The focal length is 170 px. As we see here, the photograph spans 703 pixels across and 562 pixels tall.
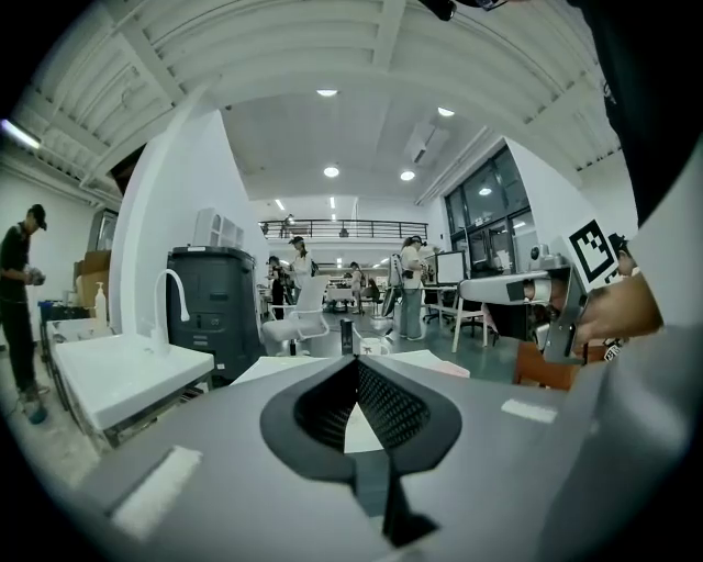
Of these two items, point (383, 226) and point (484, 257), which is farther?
point (383, 226)

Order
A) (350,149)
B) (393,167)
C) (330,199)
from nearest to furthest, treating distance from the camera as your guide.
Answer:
(350,149), (393,167), (330,199)

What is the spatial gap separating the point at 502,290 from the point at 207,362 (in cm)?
80.4

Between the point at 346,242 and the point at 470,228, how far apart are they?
171.26 inches

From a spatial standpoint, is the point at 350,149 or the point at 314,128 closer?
the point at 314,128

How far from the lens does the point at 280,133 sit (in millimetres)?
3732

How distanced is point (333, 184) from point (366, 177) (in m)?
1.342

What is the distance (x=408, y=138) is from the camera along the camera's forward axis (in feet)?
13.381

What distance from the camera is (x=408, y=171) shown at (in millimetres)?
5027

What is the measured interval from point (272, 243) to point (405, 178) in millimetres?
5327

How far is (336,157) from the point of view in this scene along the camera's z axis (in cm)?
504.2

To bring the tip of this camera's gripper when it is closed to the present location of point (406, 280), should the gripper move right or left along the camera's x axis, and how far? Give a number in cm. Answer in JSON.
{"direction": "right", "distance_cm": 68.8}

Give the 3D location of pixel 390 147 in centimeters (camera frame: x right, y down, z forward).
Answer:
(119.5, -425.6, 453.6)

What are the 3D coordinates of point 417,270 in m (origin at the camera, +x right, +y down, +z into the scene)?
(0.833, -0.095, 2.076)

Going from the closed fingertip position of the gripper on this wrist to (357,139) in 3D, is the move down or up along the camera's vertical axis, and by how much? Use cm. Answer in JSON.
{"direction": "up", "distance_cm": 435.6}

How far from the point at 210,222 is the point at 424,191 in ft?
22.990

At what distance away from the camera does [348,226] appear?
22.377 ft

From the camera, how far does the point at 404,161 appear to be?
5.149 m

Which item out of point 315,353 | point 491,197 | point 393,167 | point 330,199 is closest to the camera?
point 315,353

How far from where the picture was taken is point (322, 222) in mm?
6694

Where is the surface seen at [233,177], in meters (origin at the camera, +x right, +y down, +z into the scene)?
(-2.189, -1.837, 2.359)

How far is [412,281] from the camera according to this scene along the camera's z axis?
2092mm

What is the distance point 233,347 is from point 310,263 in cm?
197.6

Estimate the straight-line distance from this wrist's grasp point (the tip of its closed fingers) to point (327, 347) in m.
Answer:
2.080

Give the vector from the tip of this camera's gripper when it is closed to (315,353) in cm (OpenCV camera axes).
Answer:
(-43.9, 81.5, 165.6)

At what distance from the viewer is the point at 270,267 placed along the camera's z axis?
344.0 centimetres

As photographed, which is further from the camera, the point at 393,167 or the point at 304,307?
the point at 393,167
